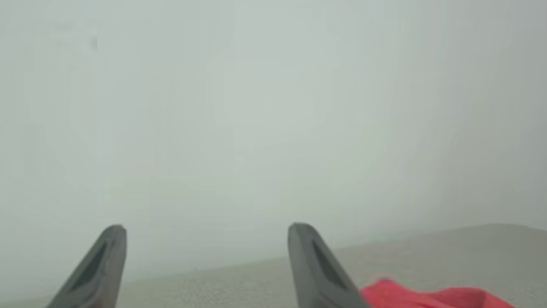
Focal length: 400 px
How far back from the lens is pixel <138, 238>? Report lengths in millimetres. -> About 548 mm.
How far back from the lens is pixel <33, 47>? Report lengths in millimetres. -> About 441 mm.
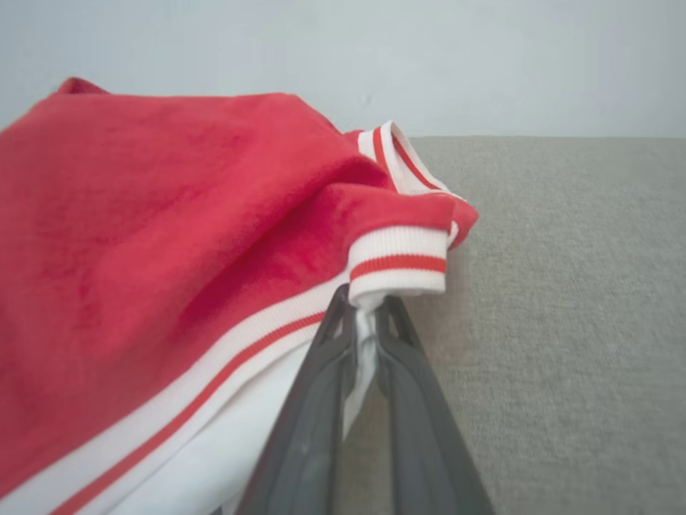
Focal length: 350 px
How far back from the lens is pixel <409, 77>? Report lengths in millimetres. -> About 487 mm.
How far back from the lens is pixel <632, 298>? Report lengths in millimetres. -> About 153 mm.
